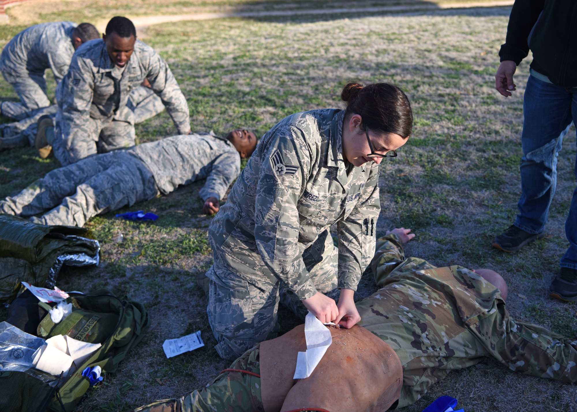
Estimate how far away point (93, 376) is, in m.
2.467
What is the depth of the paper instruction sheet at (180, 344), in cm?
279.3
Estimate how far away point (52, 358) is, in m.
2.395
